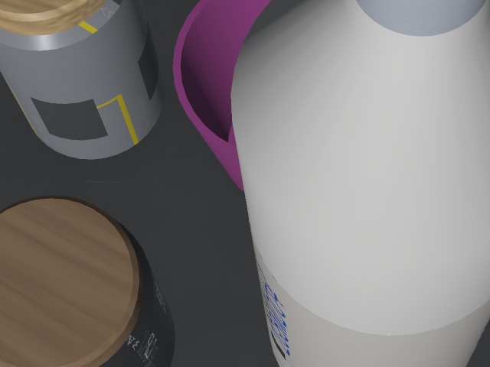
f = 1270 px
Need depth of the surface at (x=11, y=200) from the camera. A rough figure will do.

0.57 m

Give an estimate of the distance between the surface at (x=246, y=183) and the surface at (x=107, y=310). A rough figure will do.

0.13 m

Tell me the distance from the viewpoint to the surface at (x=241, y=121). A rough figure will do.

0.32 m

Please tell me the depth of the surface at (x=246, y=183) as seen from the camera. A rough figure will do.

0.34 m

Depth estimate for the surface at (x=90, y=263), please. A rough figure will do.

0.45 m

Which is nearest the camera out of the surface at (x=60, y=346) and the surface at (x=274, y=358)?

the surface at (x=60, y=346)

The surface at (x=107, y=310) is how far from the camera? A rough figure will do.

0.45 m

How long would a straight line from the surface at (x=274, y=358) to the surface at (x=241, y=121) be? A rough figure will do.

0.24 m

